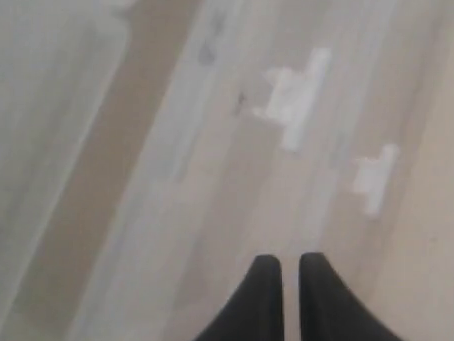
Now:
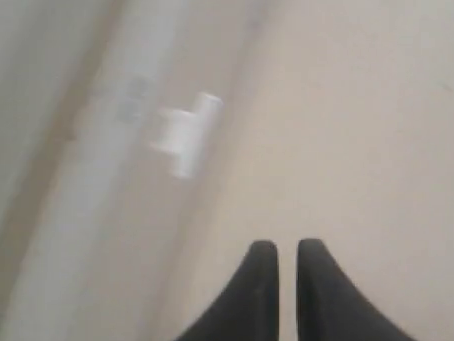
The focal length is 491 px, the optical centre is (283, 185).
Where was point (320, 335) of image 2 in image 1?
on the gripper
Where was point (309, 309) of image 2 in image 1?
on the gripper
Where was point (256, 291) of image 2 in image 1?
on the gripper
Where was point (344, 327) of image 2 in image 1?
on the gripper
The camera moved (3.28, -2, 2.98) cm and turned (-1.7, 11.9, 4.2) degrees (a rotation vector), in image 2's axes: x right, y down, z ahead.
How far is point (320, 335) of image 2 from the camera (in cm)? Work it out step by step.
Match in image 1: it moves with the camera, so can't triangulate
Estimated depth ≈ 8.1 cm
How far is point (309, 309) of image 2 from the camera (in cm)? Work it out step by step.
Match in image 1: it moves with the camera, so can't triangulate
Estimated depth ≈ 9.2 cm
